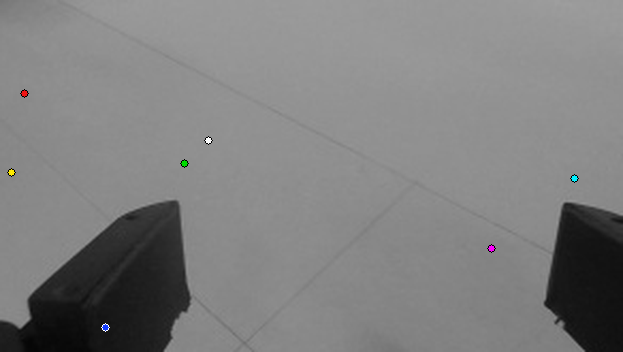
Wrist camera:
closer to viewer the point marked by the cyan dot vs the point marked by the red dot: the point marked by the cyan dot
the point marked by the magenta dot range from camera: 16.4 cm
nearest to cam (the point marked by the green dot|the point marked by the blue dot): the point marked by the blue dot
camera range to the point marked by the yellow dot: 21.4 cm
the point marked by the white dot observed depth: 22.1 cm
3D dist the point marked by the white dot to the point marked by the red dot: 12.1 cm
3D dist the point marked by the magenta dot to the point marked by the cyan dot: 5.6 cm
